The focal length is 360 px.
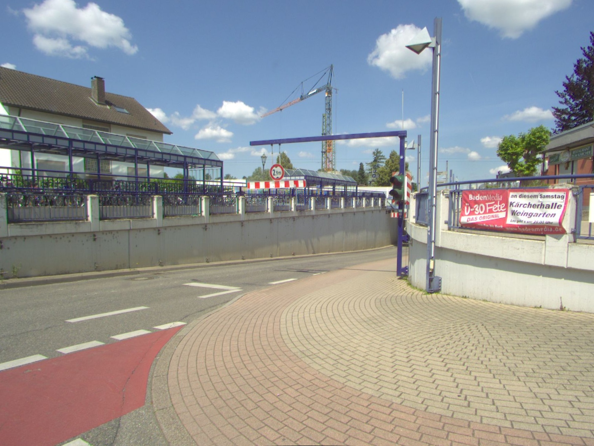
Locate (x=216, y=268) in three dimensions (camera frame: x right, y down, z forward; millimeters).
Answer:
(-3495, 1906, 16079)

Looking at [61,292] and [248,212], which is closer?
[61,292]

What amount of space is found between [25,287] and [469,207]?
11.1 meters

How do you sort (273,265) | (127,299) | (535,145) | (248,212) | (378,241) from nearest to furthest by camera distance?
(127,299)
(273,265)
(248,212)
(535,145)
(378,241)

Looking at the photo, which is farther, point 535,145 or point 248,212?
point 535,145

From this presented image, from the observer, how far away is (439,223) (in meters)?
7.64

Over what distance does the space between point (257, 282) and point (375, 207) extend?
89.6 ft

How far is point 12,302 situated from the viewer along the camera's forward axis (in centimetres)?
798

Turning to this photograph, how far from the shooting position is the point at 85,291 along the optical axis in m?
9.45

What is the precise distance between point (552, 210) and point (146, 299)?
26.7ft

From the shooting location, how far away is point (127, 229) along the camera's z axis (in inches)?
527

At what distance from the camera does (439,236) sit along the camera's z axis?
767cm

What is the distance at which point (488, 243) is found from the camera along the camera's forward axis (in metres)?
6.33

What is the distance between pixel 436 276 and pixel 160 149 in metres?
14.5

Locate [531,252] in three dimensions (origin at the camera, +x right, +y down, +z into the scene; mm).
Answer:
(3688, 452, 5609)

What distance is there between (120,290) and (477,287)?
855 cm

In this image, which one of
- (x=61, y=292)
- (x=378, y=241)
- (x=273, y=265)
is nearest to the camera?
(x=61, y=292)

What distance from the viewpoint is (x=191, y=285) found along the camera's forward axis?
10.9 metres

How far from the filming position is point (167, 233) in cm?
1499

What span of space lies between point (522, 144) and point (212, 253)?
905 inches

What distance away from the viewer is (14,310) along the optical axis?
23.4 feet

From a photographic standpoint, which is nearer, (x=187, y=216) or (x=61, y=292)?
(x=61, y=292)

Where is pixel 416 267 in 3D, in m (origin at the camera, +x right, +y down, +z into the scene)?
(3.12, 1.12, 9.39)
